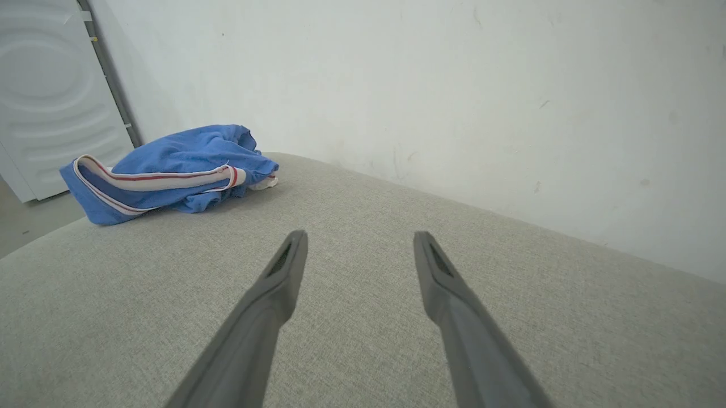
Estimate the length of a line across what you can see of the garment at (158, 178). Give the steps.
Physical size ≈ 22.6 cm
Endpoints: (76, 199), (260, 154)
Size in the image = √((260 − 76)² + (199 − 154)²) = 189 px
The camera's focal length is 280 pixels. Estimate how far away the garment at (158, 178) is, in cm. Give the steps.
Distance from the camera = focal length × physical size / size in the image = 280 × 22.6 / 189 = 33.5 cm
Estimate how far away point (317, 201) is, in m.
0.37
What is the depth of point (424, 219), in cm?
33.9
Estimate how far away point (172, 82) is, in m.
1.00
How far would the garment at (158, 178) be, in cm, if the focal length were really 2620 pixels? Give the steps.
Distance from the camera = focal length × physical size / size in the image = 2620 × 22.6 / 189 = 313.3 cm
